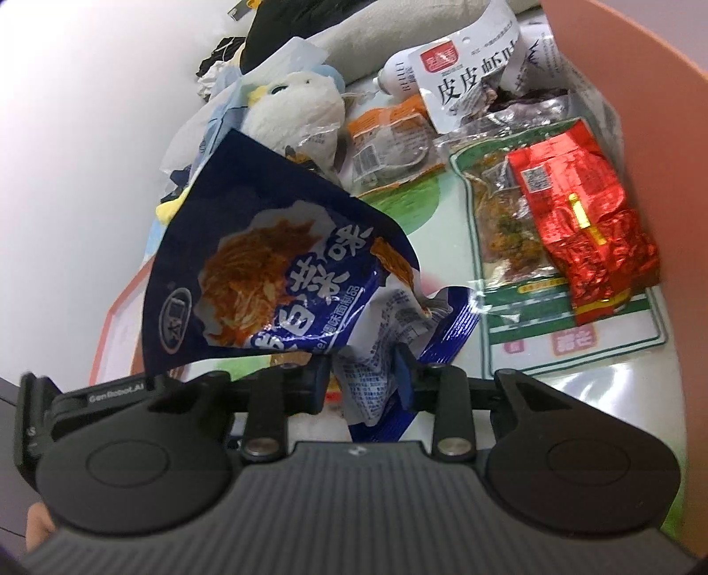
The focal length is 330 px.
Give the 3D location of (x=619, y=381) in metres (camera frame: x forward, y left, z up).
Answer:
(0.111, -0.122, -0.050)

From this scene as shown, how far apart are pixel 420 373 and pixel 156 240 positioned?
75.6 centimetres

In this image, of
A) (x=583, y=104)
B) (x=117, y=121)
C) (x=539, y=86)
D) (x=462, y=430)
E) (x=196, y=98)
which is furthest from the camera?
(x=196, y=98)

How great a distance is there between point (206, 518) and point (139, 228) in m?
1.463

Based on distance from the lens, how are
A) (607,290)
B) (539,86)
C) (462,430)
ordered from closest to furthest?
(462,430)
(607,290)
(539,86)

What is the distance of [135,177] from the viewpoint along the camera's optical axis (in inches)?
45.61

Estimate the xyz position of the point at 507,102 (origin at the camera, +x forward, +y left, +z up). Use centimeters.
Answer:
(19.5, -10.6, 12.3)

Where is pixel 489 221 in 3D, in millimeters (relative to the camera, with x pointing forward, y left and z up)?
(184, -78, 31)

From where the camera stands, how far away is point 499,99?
0.199 metres

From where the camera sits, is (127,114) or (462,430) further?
(127,114)

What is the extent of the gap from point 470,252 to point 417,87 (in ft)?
0.598

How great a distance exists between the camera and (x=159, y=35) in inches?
48.46

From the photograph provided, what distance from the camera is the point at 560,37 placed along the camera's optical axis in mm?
131

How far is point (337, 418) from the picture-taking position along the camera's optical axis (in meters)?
0.191

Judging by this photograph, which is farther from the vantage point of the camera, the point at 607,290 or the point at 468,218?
the point at 468,218

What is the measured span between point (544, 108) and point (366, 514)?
231 mm

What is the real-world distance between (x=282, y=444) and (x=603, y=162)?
0.194 m

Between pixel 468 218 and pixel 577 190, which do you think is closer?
pixel 577 190

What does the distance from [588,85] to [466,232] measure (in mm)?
126

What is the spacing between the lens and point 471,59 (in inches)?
8.68

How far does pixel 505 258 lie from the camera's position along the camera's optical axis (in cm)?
17.9

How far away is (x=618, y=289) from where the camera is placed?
0.403ft

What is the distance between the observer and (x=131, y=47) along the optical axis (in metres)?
1.087
